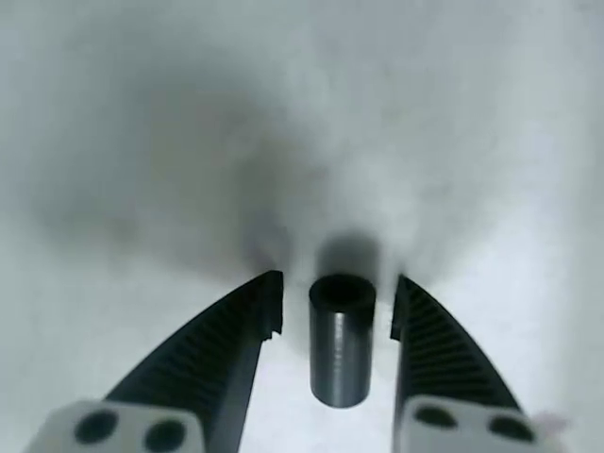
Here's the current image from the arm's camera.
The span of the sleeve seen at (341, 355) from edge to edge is 1.9 centimeters.
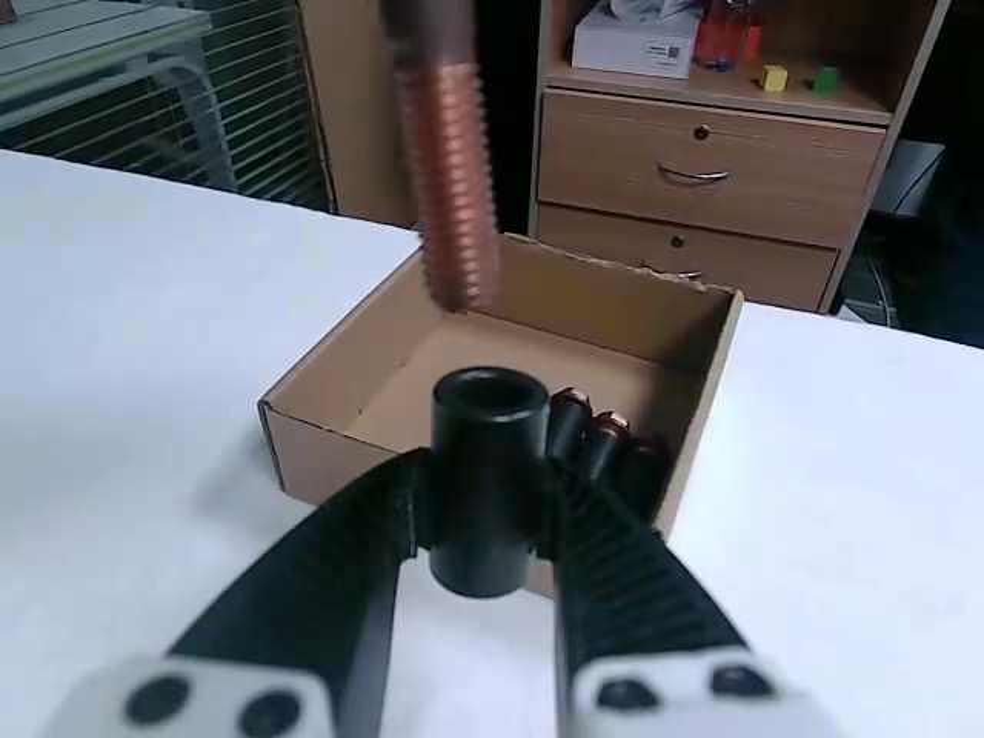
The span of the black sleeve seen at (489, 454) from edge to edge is 2.0 centimeters.
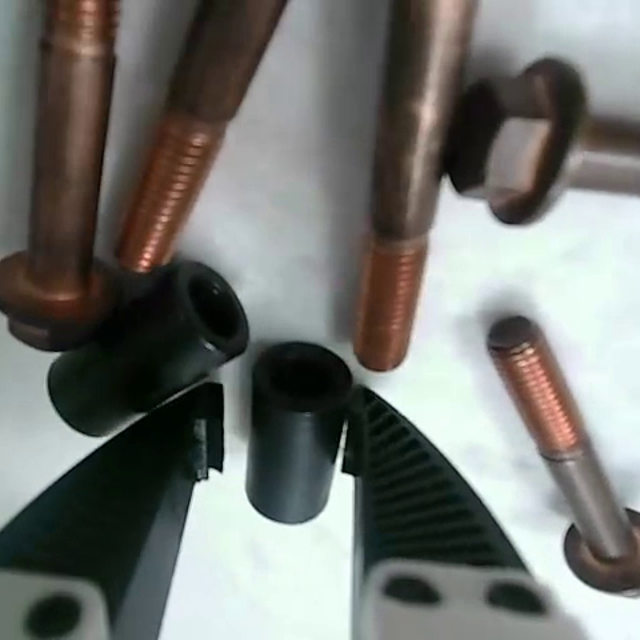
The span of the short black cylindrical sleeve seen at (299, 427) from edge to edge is 1.7 centimeters.
